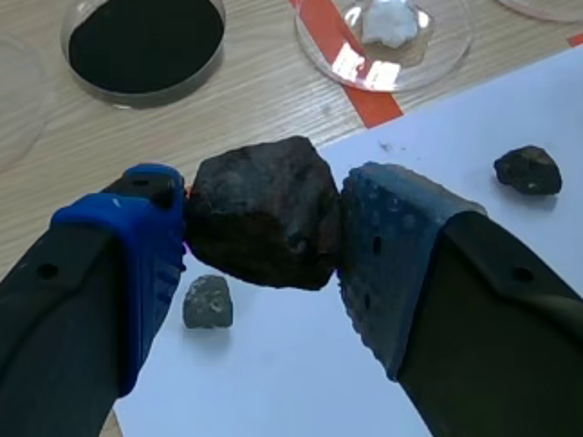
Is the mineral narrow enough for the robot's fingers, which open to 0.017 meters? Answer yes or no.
No
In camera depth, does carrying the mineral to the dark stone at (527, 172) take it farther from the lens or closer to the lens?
Farther
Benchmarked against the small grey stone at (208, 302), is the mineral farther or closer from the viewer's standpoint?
Closer
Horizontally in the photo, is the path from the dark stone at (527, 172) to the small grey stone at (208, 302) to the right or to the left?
Left
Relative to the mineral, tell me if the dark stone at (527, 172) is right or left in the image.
Right
